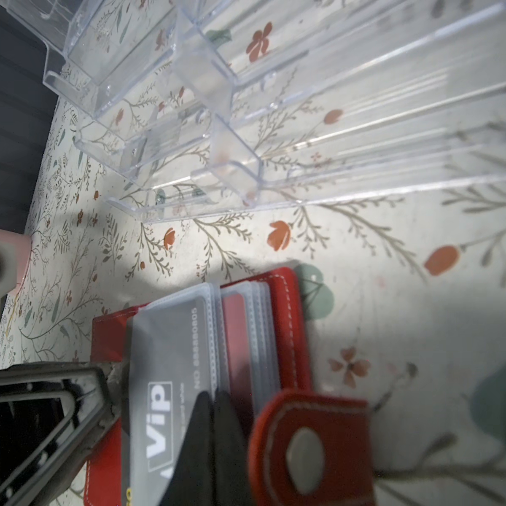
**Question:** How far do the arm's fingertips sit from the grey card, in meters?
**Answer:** 0.025m

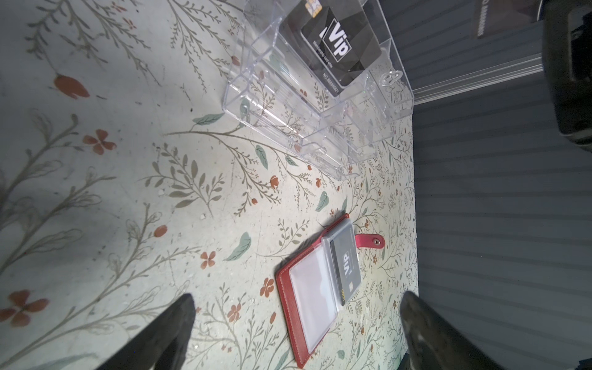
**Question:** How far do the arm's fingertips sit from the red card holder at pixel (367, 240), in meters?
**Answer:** 0.252m

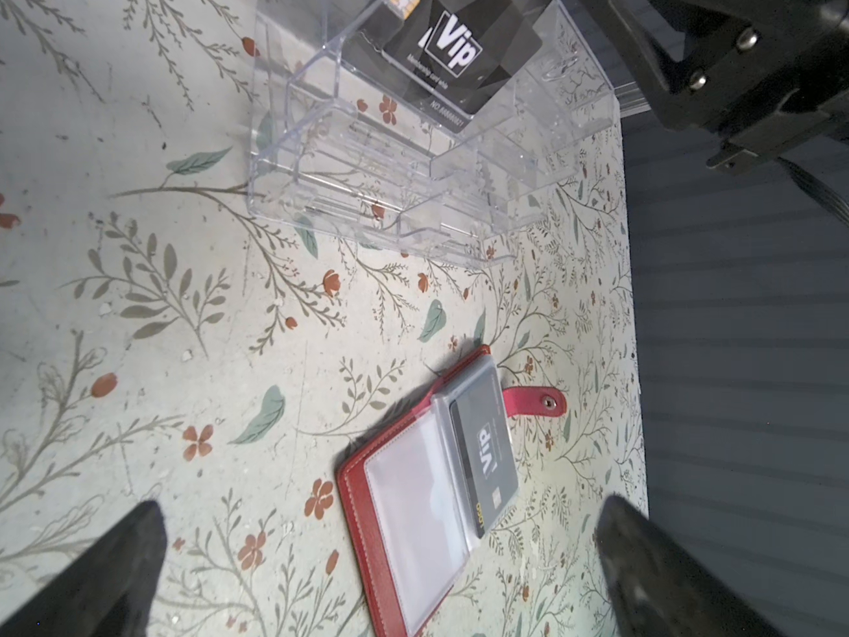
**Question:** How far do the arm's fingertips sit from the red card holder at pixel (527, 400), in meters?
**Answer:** 0.255m

